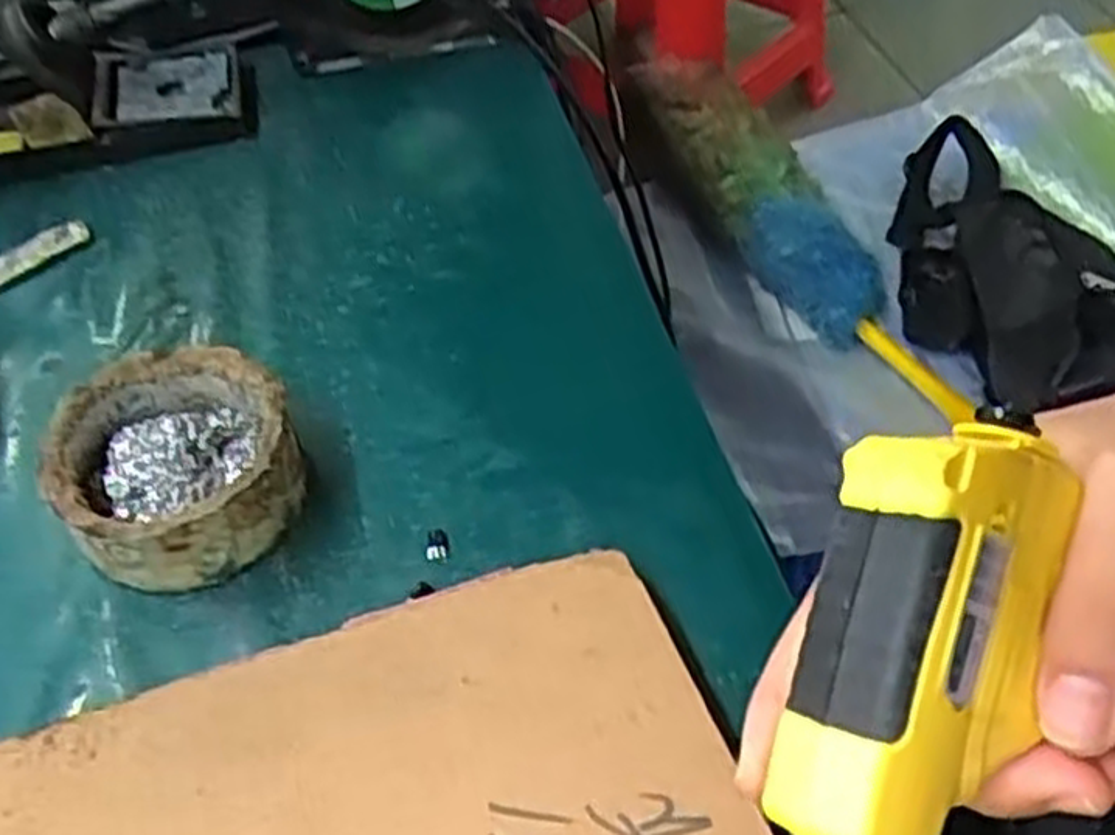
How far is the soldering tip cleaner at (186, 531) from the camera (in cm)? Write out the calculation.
Edge pixels: (38, 474), (307, 474)
Actual size: about 9.4 cm
Size in the image = 307 - 38 = 269 px
Focal length: about 1120 px
Distance = focal length * actual size / size in the image = 1120 * 9.4 / 269 = 39.1 cm
